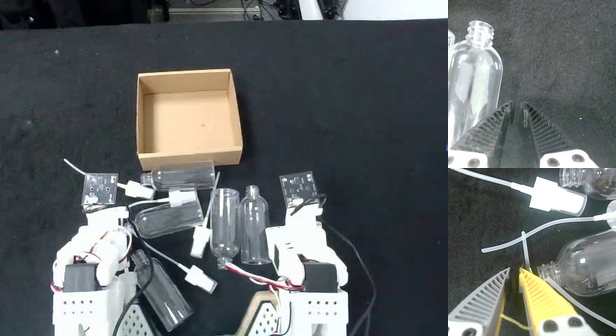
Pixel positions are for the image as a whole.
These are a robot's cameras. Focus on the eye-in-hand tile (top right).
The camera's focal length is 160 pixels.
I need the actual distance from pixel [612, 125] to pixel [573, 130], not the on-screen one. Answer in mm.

Roughly 35 mm.

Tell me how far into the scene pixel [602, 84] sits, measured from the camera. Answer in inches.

Roughly 5.6 in.

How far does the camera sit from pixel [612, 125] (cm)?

Estimated at 14.1 cm.

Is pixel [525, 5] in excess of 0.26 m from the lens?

no

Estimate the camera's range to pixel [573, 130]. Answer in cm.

Around 14.0 cm.

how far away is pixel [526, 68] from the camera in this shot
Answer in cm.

Close to 14.0 cm.

